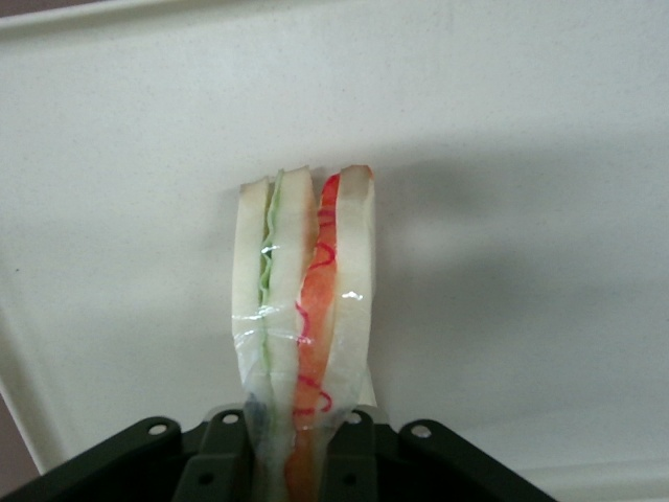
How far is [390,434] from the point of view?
117mm

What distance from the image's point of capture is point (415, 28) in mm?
157

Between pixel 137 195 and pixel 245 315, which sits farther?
pixel 137 195

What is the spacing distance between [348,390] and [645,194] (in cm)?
15.9

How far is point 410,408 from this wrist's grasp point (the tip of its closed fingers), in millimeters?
75

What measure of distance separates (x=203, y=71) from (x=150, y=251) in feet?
0.275

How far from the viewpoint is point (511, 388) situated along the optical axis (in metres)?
0.207

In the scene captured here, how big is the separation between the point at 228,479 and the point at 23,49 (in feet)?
0.597

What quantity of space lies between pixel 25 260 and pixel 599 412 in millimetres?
298

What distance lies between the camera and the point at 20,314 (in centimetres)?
20.2

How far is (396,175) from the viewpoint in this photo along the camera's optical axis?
0.175m

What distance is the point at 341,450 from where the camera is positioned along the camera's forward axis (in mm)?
101

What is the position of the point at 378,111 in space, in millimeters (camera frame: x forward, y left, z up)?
(167, -17, 60)

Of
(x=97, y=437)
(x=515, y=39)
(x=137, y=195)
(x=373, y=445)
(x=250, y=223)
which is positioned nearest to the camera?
(x=373, y=445)

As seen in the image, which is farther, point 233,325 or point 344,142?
point 344,142

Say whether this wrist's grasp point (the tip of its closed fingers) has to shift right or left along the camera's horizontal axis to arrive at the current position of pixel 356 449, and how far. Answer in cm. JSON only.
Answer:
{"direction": "right", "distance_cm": 1.7}

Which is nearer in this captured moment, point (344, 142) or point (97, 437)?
point (344, 142)

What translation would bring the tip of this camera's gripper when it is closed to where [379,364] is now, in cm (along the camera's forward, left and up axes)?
(4.1, -3.4, -0.2)

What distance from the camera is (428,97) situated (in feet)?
0.540

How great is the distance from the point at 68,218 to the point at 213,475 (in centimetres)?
15.2

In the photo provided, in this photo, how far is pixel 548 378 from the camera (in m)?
0.205

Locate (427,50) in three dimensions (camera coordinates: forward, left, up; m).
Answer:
(0.159, -0.035, 0.081)

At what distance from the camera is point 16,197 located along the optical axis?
182 mm

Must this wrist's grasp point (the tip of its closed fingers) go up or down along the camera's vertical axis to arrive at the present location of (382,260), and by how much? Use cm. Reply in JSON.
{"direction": "up", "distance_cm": 5.0}

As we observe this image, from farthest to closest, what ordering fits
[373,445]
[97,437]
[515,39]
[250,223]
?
[97,437] > [515,39] > [250,223] > [373,445]

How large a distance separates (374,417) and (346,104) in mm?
120

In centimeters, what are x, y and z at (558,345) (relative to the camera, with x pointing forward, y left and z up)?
(19.9, -10.9, -4.4)
